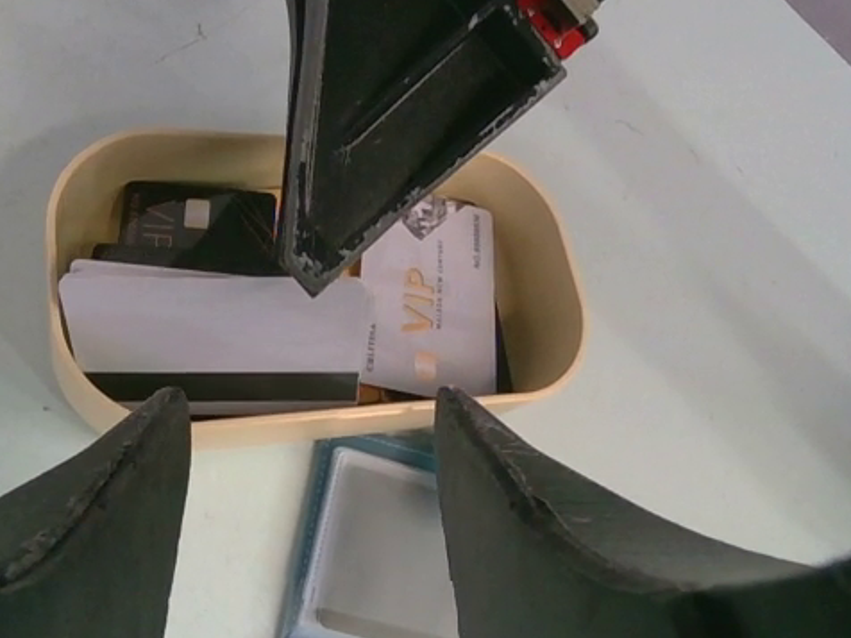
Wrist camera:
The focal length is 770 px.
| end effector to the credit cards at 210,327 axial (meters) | 0.07 |
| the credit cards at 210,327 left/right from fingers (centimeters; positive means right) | -3 |
